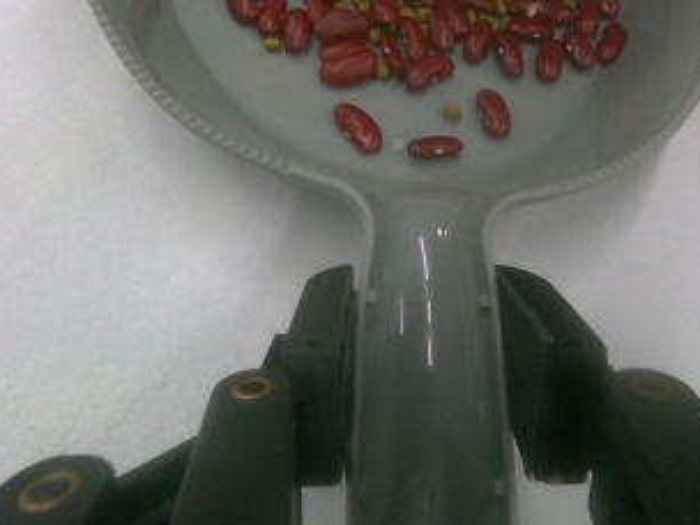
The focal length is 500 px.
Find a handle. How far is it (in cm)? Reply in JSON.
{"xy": [431, 484], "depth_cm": 7.3}
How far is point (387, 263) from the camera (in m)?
0.089
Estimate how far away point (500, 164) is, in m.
0.149
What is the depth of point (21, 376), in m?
0.121
